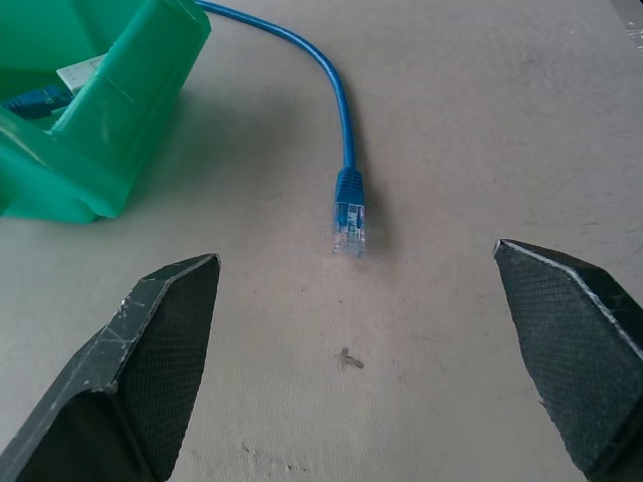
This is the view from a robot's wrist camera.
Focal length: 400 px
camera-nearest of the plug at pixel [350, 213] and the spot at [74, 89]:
The plug at pixel [350, 213].
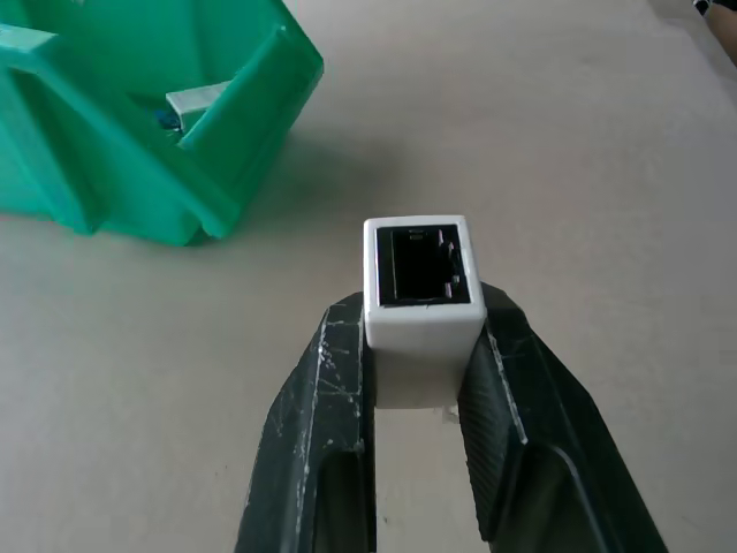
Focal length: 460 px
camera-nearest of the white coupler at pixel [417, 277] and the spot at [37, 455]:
The white coupler at pixel [417, 277].
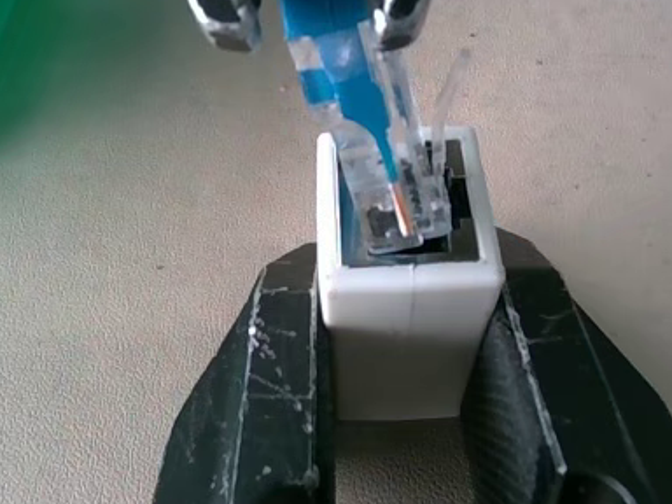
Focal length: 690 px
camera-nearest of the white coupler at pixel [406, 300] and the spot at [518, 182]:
The white coupler at pixel [406, 300].
